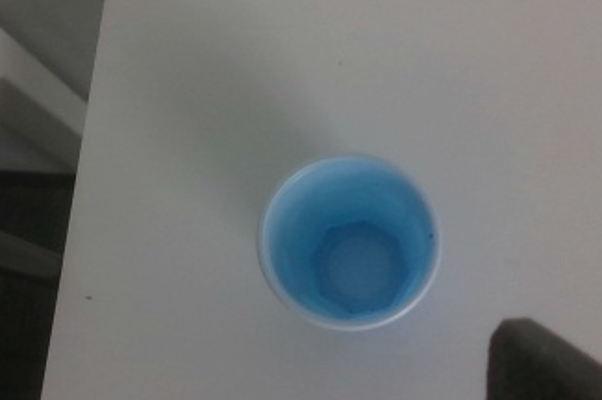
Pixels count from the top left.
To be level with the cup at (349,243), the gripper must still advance 26 centimetres.
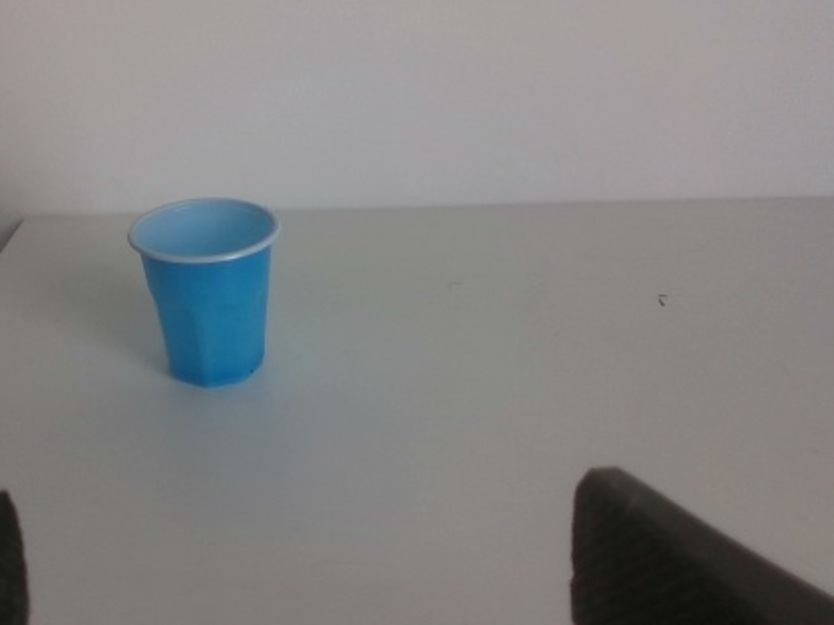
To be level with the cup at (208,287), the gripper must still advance 28 centimetres.
